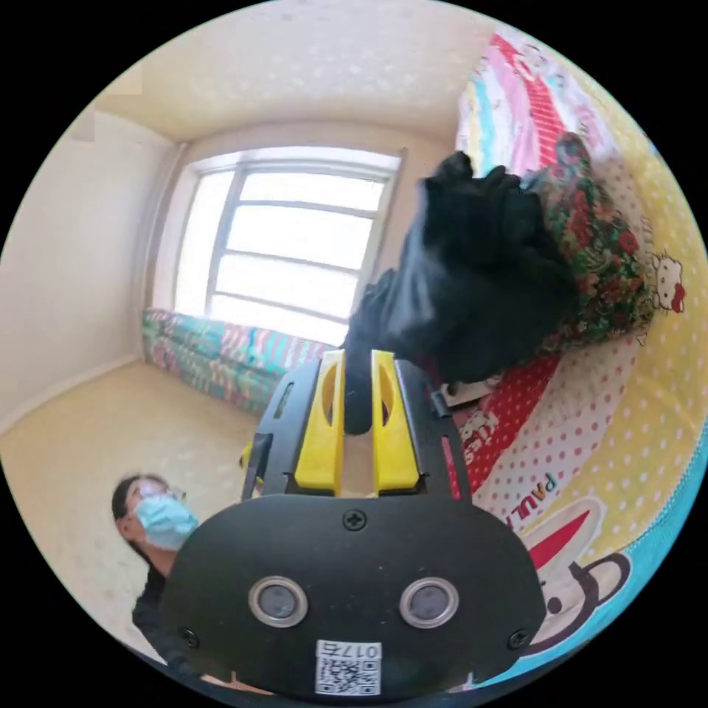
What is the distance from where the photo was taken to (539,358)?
18.1cm
